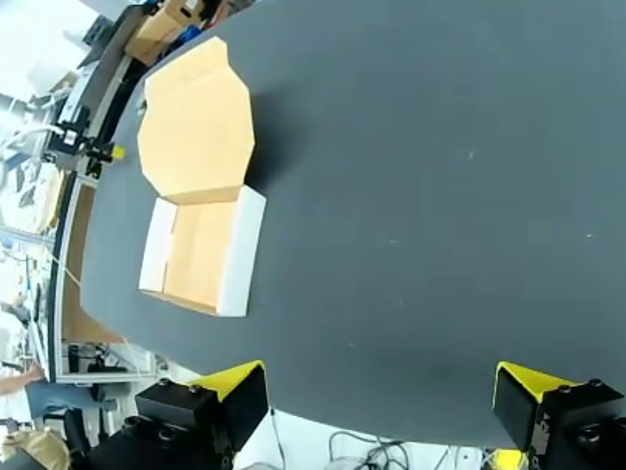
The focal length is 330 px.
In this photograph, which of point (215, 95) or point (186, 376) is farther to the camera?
point (186, 376)

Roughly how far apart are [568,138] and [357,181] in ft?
0.711

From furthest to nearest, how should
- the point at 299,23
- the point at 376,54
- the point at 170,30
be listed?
the point at 170,30, the point at 299,23, the point at 376,54

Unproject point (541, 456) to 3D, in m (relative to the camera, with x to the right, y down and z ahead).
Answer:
(0.057, 0.060, 0.055)

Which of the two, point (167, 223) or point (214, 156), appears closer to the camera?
point (214, 156)

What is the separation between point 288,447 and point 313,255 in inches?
39.69

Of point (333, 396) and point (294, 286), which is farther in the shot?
point (294, 286)

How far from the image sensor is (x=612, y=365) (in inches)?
6.38

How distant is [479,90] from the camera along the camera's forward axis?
280 mm

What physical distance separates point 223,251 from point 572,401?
1.315 feet

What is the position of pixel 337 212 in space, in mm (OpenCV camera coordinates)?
(25, -23, 334)

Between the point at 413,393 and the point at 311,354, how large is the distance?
4.31 inches

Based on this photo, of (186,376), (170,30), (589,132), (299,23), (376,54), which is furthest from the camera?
(170,30)

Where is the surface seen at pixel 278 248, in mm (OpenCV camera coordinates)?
(-38, 15, 365)

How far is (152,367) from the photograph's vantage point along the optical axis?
5.088 feet

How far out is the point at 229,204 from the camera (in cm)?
42.4

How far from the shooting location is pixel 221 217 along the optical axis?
42.9 cm

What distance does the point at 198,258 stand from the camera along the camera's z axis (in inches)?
17.23

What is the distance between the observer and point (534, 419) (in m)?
0.063

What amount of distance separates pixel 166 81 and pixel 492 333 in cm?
48.7

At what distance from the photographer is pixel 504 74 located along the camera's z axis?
0.268 m

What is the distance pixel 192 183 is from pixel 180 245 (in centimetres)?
11.0

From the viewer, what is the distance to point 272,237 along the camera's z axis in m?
0.373
